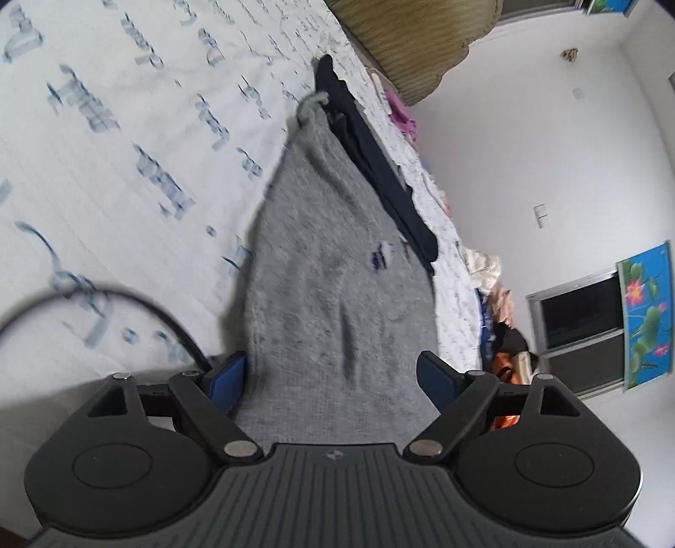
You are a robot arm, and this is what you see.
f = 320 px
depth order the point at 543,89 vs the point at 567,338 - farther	The point at 567,338
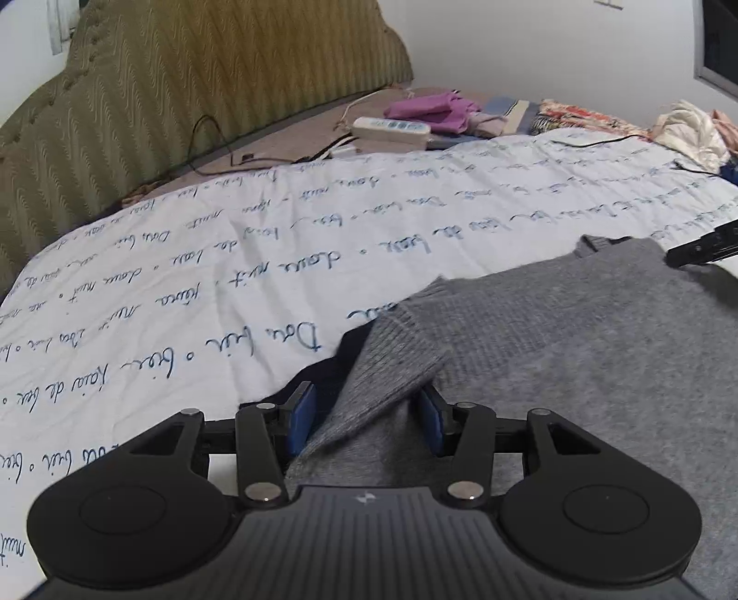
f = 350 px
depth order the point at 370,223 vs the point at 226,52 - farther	The point at 226,52
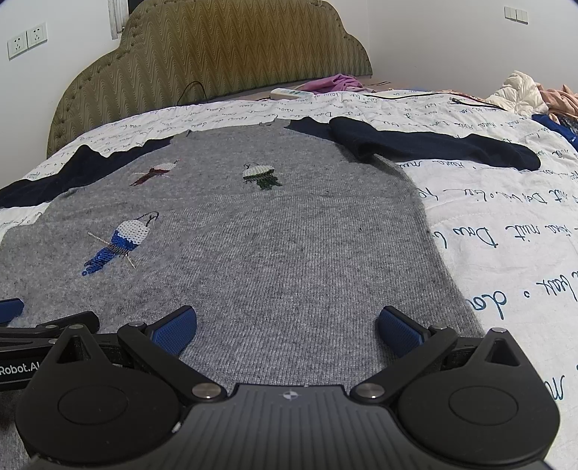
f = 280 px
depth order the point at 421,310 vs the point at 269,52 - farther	The point at 269,52
